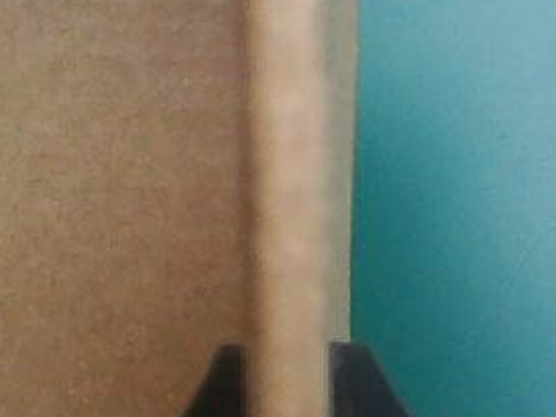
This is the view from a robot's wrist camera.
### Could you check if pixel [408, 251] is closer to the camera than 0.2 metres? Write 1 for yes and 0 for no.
0

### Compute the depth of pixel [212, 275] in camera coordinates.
16.0 centimetres.

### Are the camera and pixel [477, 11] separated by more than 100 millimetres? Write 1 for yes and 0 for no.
1

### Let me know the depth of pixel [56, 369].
16.7 centimetres.

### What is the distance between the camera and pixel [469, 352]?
30.3 centimetres.

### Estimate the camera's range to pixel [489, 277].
30.5 centimetres.

